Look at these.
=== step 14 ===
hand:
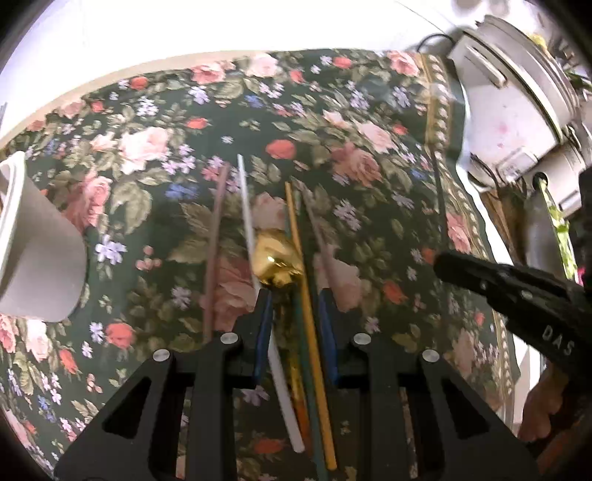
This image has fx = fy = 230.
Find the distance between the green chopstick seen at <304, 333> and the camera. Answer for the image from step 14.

0.144 metres

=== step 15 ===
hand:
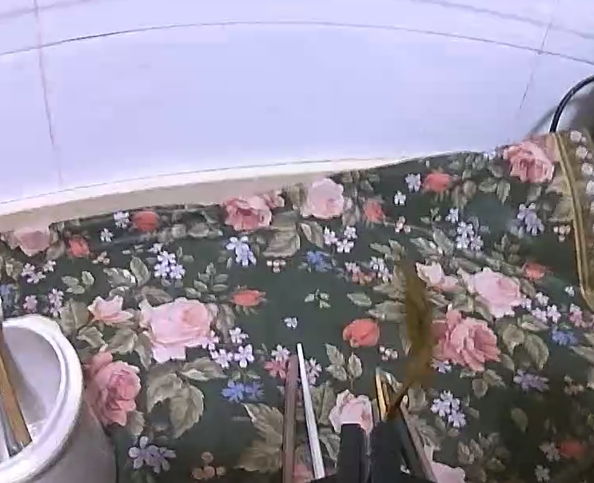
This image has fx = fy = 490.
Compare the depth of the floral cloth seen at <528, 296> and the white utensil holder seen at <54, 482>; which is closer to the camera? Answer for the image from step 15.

the white utensil holder

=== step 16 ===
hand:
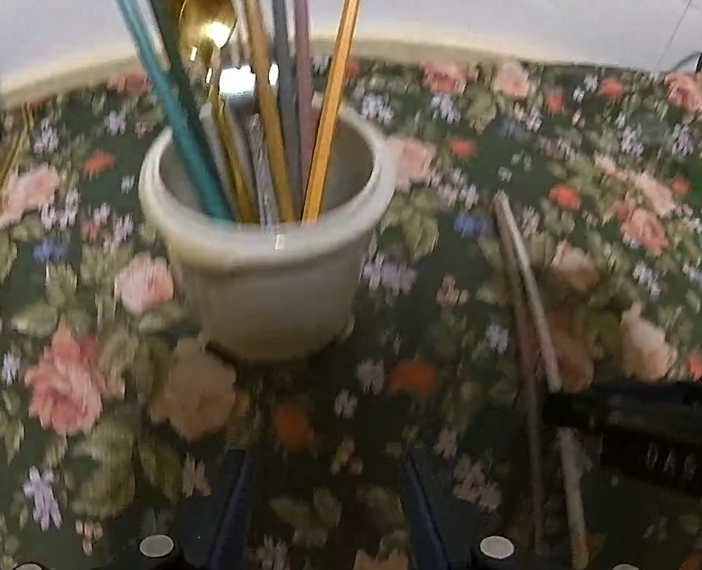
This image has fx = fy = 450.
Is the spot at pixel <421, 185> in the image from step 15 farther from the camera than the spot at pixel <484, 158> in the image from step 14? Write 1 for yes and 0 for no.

1

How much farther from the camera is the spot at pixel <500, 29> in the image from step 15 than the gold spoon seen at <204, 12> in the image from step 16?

0.249 metres

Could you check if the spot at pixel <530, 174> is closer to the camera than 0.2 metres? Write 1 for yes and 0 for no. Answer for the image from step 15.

0

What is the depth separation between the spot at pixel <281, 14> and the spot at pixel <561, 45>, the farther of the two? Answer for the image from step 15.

0.068 metres

